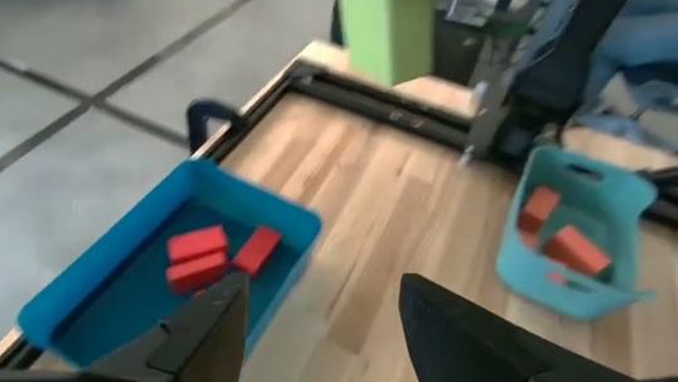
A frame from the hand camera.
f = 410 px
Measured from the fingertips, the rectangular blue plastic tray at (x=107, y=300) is 38.7 cm away.
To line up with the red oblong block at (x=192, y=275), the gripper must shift left.
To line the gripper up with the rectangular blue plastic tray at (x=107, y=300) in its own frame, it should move 20.8 cm to the left and 16.9 cm down.
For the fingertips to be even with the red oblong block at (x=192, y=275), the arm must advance 28.7 cm.
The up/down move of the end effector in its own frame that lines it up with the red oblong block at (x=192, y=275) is 14.2 cm down.
